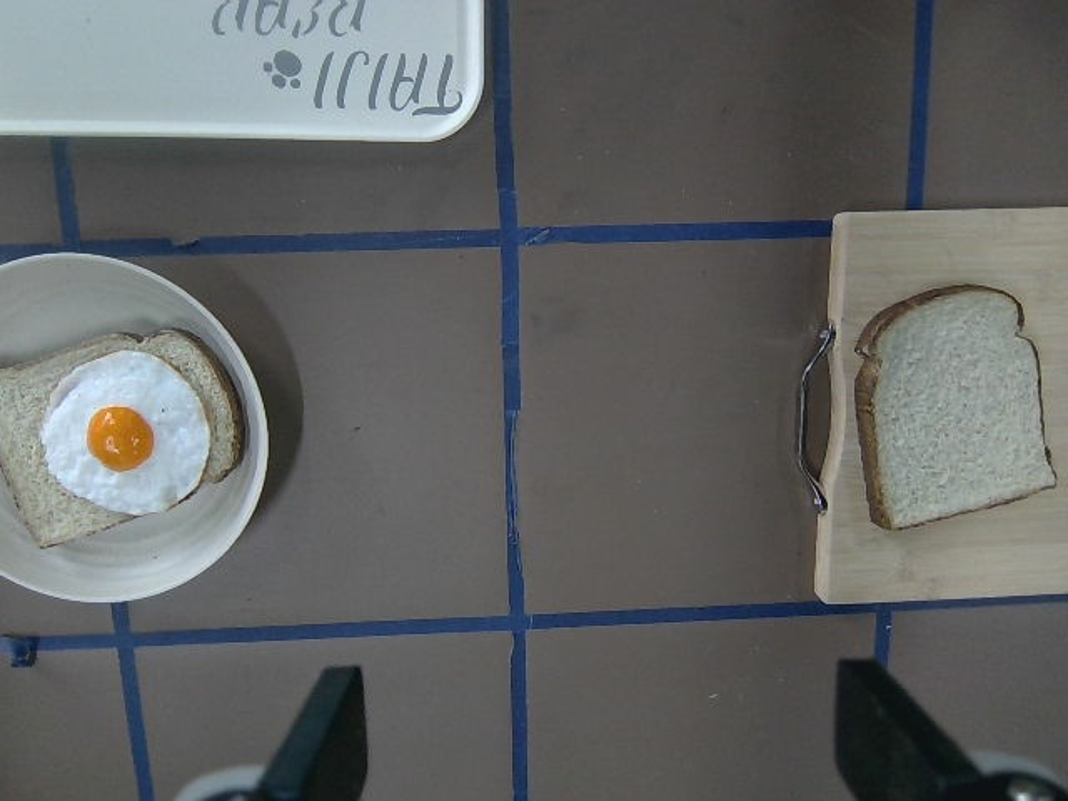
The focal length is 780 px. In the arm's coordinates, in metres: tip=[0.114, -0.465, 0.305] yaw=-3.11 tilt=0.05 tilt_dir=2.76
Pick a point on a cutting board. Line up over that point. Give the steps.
Cutting board: at (1007, 549)
Where the gripper would land: (533, 430)
Error right in the image ≈ 0.293 m
Error up in the image ≈ -0.083 m
Image right, in the arm's axes = (cos(yaw), sin(yaw)) = (cos(-3.11), sin(-3.11)) = (-1.000, -0.032)
Image up, in the arm's axes = (-sin(yaw), cos(yaw)) = (0.032, -1.000)
Move = error right × image right + error up × image up = 0.293 × (-1.000, -0.032) + (-0.083) × (0.032, -1.000) = (-0.296, 0.074) m
Target = tip + move = (0.114, -0.465) + (-0.296, 0.074) = (-0.182, -0.391) m
Distance to move = √((-0.296)² + 0.074²) = 0.305 m
Lined up before the move (within 0.02 m)? 0.305 ≥ 0.02, so no
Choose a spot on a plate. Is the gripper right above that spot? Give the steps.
Plate: at (64, 299)
Where the gripper would land: (533, 430)
Error right in the image ≈ -0.258 m
Error up in the image ≈ 0.084 m
Image right, in the arm's axes = (cos(yaw), sin(yaw)) = (cos(-3.11), sin(-3.11)) = (-1.000, -0.032)
Image up, in the arm's axes = (-sin(yaw), cos(yaw)) = (0.032, -1.000)
Move = error right × image right + error up × image up = -0.258 × (-1.000, -0.032) + 0.084 × (0.032, -1.000) = (0.261, -0.076) m
Target = tip + move = (0.114, -0.465) + (0.261, -0.076) = (0.375, -0.541) m
Distance to move = √(0.261² + (-0.076)²) = 0.272 m
Lined up (within 0.02 m)? 0.272 ≥ 0.02, so no
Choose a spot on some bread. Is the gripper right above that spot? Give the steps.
Bread: at (947, 392)
Where the gripper would land: (533, 430)
Error right in the image ≈ 0.239 m
Error up in the image ≈ 0.018 m
Image right, in the arm's axes = (cos(yaw), sin(yaw)) = (cos(-3.11), sin(-3.11)) = (-1.000, -0.032)
Image up, in the arm's axes = (-sin(yaw), cos(yaw)) = (0.032, -1.000)
Move = error right × image right + error up × image up = 0.239 × (-1.000, -0.032) + 0.018 × (0.032, -1.000) = (-0.238, -0.026) m
Target = tip + move = (0.114, -0.465) + (-0.238, -0.026) = (-0.124, -0.491) m
Distance to move = √((-0.238)² + (-0.026)²) = 0.239 m
Lined up (within 0.02 m)? 0.239 ≥ 0.02, so no
